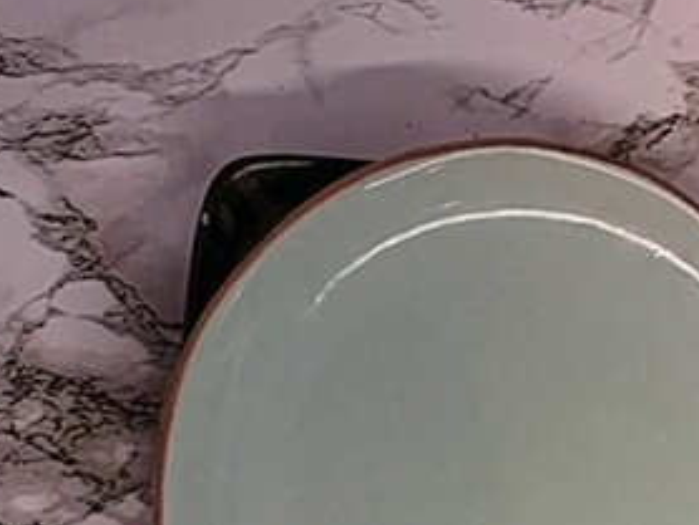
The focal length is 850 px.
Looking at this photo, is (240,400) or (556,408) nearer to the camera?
(240,400)

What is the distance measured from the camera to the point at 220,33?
0.25 meters

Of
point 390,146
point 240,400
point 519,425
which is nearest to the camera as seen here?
point 240,400

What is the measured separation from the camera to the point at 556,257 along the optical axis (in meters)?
0.23

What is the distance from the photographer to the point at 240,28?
24.7cm

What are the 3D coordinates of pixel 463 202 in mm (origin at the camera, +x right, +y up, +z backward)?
(30, 16, -219)

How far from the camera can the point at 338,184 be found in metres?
0.21

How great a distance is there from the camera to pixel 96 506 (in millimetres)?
224

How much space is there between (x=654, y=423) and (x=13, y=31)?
0.727 feet

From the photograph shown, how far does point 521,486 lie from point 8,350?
0.15 m

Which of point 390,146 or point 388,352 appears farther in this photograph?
point 390,146

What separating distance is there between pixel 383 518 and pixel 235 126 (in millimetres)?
117

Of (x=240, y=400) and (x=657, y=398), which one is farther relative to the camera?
(x=657, y=398)

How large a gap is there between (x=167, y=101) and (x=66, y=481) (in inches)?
4.31

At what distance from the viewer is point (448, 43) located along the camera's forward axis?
26.1cm

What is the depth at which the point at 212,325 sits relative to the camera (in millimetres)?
201

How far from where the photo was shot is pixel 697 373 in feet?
0.78

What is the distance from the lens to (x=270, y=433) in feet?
0.69

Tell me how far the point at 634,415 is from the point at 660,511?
0.105 feet

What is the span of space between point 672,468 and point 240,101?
0.17m

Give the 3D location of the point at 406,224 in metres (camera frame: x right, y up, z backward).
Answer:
(0.014, 0.010, -0.216)

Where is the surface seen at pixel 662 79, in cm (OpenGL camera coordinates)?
(10.8, 6.5, -27.7)

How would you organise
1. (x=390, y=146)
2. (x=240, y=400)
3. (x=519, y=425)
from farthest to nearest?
(x=390, y=146)
(x=519, y=425)
(x=240, y=400)
